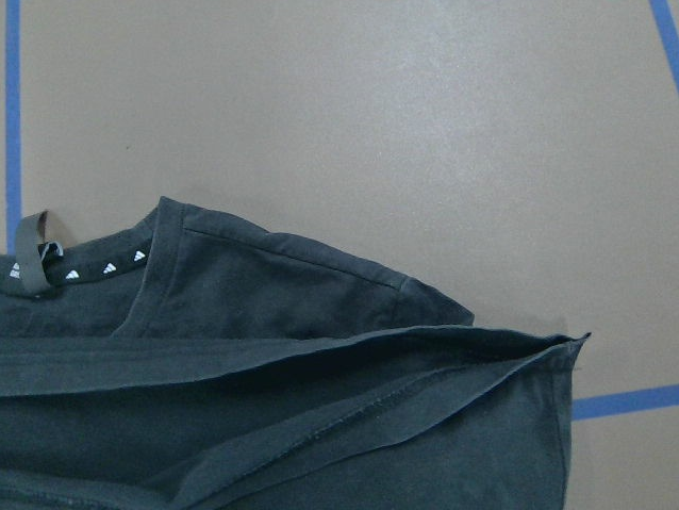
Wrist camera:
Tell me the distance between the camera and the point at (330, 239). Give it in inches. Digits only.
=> 10.8
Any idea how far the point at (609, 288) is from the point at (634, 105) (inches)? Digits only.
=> 4.1
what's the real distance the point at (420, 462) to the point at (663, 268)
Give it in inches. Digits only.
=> 6.3
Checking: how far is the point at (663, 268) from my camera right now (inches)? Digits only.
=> 10.0
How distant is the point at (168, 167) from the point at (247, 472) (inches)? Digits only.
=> 6.9
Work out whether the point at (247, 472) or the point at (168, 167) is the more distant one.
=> point at (168, 167)
